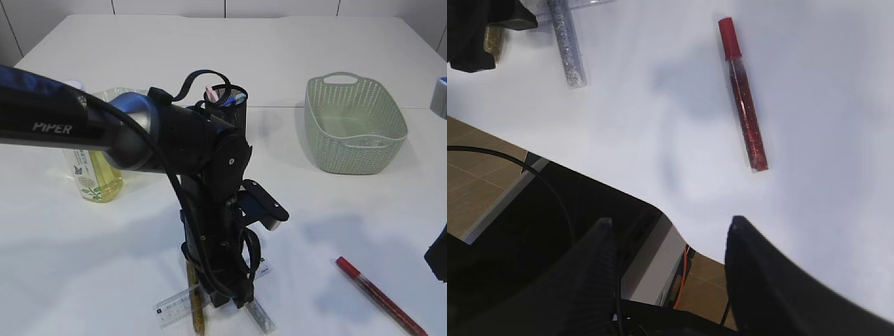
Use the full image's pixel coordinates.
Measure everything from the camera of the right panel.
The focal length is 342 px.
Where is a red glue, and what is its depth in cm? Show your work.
Position in the image: (744, 105)
Endpoints: (724, 18), (760, 170)
Span in pixels = sqrt((760 - 724)**2 + (170 - 18)**2) = 156 px
True span ~ 12.9 cm
Distance from the camera = focal length * true span / span in pixels = 342 * 12.9 / 156 = 28.3 cm
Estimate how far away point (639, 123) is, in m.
0.312
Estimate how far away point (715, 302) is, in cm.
121.3
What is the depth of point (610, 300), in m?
0.110
